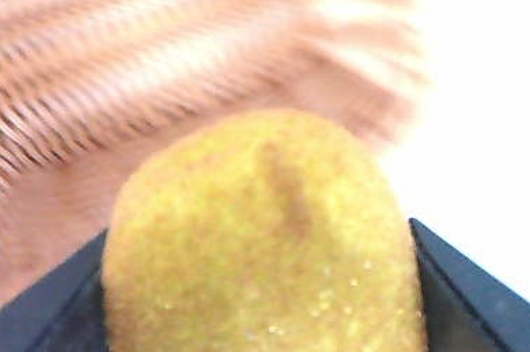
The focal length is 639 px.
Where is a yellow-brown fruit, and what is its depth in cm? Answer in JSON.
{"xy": [265, 269], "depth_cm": 9.1}
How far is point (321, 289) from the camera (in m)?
0.09
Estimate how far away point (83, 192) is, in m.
0.24
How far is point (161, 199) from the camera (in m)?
0.10
